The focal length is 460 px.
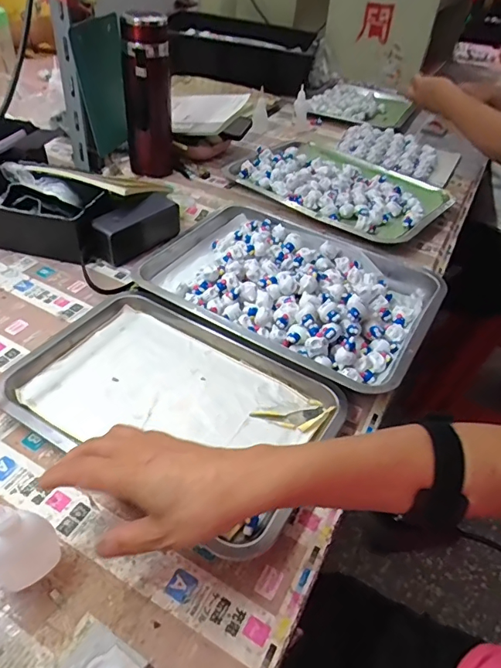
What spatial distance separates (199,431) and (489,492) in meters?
0.255

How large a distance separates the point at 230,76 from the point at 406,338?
1.036m

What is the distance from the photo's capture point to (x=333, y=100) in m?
1.116

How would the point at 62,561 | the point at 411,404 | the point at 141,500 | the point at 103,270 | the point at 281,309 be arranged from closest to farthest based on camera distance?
1. the point at 141,500
2. the point at 62,561
3. the point at 281,309
4. the point at 103,270
5. the point at 411,404

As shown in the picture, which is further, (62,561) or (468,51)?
(468,51)

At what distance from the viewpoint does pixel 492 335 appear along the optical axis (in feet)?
3.398

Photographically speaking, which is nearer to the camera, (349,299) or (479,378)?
(349,299)

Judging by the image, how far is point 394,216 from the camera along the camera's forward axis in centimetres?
72.3

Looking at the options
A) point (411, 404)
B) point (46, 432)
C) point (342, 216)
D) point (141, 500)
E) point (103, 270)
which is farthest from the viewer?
point (411, 404)

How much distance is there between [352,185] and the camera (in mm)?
769

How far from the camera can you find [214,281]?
589 mm

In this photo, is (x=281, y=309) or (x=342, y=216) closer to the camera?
(x=281, y=309)

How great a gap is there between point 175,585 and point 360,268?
45.9 centimetres

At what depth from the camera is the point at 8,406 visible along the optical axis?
17.13 inches

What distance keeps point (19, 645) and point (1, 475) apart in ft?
0.462

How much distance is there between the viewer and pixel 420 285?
0.620 metres

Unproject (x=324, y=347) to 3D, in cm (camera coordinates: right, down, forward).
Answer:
(8.3, 1.5, 51.8)

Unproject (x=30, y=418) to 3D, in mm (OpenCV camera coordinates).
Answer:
(-204, 78, 429)

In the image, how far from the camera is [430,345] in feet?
3.815

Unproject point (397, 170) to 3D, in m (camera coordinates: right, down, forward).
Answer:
(0.274, -0.304, 0.861)

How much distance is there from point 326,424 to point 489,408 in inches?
36.38

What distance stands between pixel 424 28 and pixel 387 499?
1228 mm

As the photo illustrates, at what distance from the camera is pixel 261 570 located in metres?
0.367
